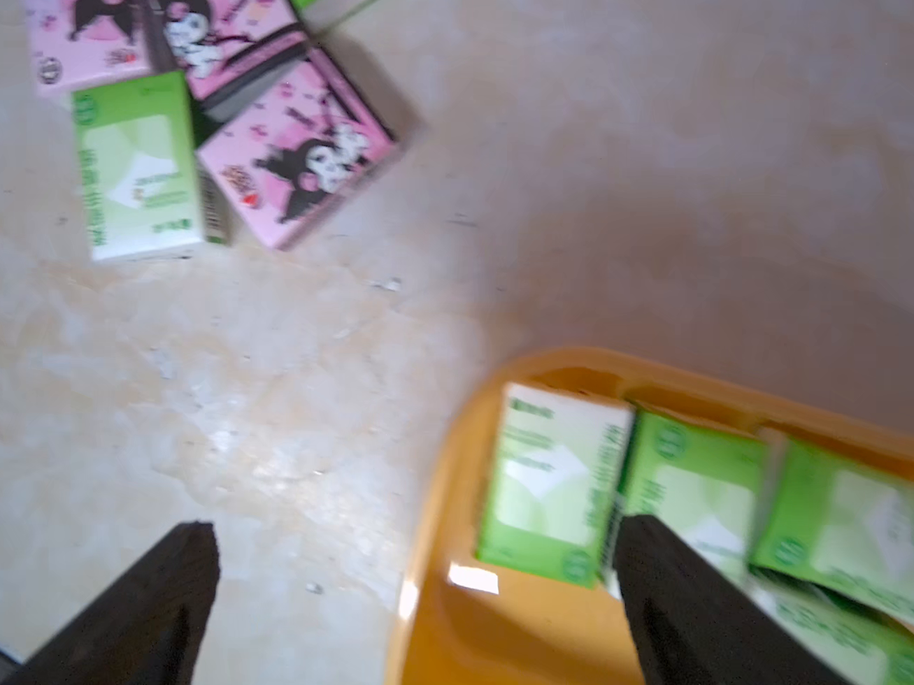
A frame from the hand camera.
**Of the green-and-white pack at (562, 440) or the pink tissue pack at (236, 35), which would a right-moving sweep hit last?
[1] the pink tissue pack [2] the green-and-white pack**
[2]

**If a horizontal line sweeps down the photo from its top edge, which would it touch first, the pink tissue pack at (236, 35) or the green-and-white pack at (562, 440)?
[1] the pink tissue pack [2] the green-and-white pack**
[1]

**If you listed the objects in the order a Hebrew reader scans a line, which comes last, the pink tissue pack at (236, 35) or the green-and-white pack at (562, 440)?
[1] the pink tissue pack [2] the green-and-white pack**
[1]

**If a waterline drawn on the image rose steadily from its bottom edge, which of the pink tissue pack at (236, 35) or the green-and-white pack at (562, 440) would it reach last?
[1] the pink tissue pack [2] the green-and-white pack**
[1]

